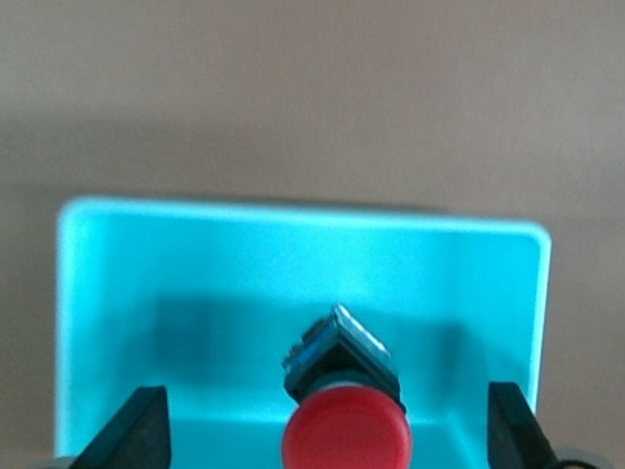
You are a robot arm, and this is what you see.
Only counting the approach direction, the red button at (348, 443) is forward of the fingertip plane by 5 millimetres.
